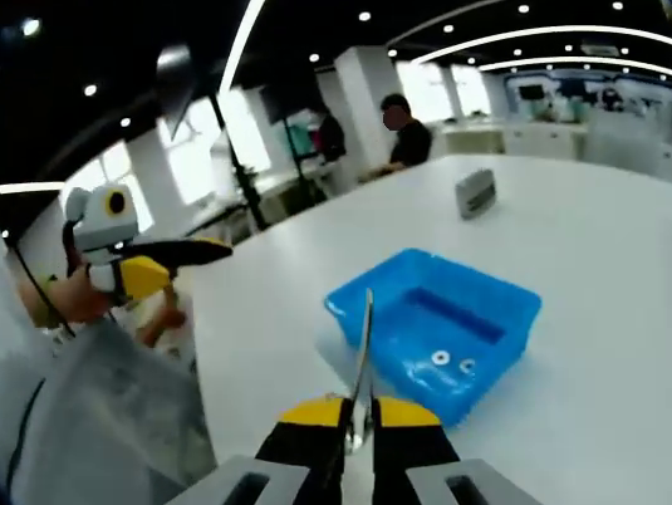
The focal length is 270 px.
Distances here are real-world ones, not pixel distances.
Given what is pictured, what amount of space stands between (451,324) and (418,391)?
10.7 centimetres

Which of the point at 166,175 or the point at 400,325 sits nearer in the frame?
the point at 400,325

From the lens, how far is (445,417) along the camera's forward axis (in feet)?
0.46

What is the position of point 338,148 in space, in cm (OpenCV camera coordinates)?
(1.1, -101.8, 247.9)

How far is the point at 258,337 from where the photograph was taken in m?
0.33

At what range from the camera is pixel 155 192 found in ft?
11.02

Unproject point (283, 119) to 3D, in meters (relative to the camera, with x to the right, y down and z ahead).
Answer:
(-0.388, -0.942, 1.706)

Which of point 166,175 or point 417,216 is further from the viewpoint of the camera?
point 166,175

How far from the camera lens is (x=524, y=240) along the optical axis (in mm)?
324

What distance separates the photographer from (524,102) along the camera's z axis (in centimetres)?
356.2

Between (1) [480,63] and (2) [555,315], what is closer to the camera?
(2) [555,315]

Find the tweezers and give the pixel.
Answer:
[363, 348]

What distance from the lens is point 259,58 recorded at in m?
3.10

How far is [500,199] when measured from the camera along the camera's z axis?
0.49 meters

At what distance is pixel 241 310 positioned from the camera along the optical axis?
401 mm

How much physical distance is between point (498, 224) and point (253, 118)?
433.3cm

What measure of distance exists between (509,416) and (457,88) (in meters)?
6.87

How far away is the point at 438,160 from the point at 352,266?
2.899 feet
